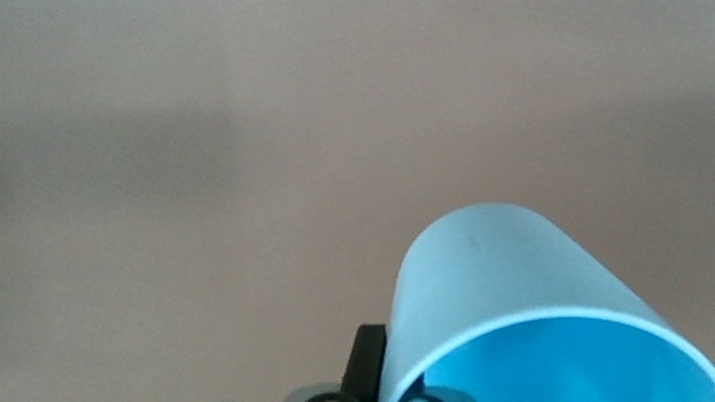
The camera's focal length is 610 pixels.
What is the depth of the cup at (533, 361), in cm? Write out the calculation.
Physical size ≈ 6.7 cm
Opposite edges: (383, 362), (708, 361)
Apparent size = √((708 − 383)² + (362 − 361)²) = 325 px
Depth = focal length × physical size ÷ apparent size = 610 × 6.7 ÷ 325 = 12.6 cm
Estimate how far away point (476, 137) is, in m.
0.46
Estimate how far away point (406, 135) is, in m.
0.45
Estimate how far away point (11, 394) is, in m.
0.51
